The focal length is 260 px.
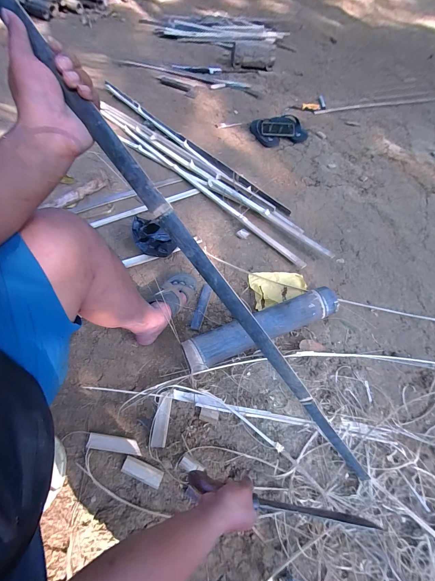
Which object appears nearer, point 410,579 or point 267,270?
point 410,579

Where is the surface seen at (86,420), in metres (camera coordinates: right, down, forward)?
(-0.353, 0.351, 0.652)

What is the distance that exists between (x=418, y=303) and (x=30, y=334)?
1.071 meters

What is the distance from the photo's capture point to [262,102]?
1639 mm

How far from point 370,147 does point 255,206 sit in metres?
0.821

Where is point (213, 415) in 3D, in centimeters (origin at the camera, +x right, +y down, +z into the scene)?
(-1.3, 33.7, 67.4)

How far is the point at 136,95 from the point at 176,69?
39.3 cm

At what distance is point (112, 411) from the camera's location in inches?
26.38

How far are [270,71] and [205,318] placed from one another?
6.226 ft

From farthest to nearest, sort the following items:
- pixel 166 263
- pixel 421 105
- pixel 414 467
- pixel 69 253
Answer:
pixel 421 105 > pixel 166 263 > pixel 414 467 > pixel 69 253

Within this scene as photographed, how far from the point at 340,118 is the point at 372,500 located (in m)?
1.795

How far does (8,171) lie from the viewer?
30.2 centimetres

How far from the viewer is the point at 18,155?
296 millimetres

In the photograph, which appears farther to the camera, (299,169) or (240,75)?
(240,75)

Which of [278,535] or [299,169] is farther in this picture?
[299,169]

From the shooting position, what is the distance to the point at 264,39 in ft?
6.757

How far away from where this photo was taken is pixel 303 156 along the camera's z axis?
131.6 centimetres

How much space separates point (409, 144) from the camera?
4.735ft

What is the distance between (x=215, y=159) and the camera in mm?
1273

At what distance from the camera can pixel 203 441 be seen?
0.642 meters

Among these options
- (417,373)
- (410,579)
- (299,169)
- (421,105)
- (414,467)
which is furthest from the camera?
(421,105)

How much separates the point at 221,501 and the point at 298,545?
0.272 meters

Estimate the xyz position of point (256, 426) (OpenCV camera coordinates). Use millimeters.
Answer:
(100, 359, 667)
